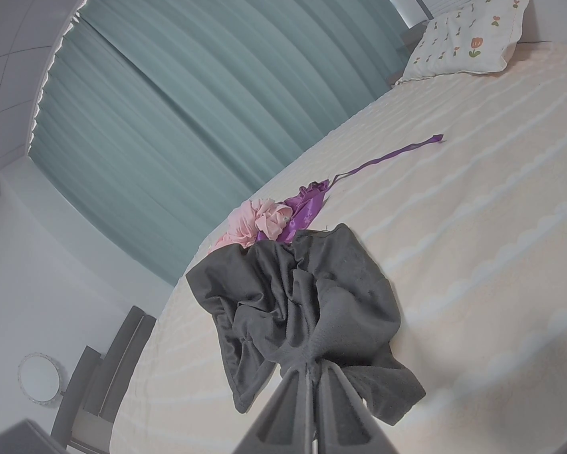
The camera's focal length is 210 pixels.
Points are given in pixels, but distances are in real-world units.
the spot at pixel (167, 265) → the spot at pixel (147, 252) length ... 272 millimeters.
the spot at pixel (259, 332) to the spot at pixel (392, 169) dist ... 368 millimeters.
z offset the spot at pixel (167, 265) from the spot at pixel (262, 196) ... 1165 millimeters.
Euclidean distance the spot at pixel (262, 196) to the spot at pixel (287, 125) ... 679 millimeters.
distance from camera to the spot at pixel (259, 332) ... 245 millimeters.
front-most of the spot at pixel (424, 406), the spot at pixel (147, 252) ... The spot at pixel (424, 406).
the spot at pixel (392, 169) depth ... 366 millimeters.
